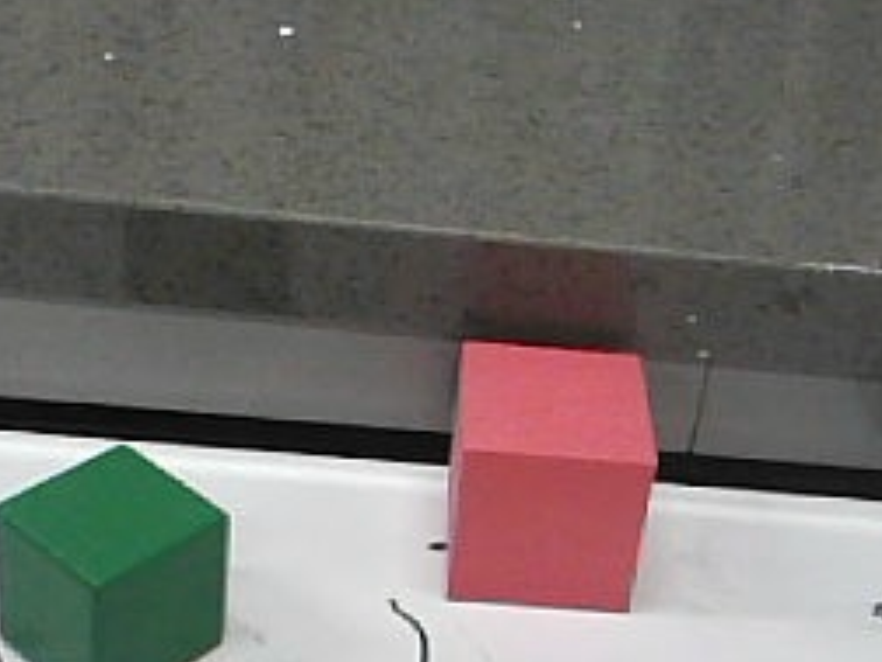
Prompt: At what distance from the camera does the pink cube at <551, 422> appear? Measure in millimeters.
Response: Approximately 527 millimeters

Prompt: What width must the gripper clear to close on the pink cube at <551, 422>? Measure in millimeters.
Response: Approximately 59 millimeters

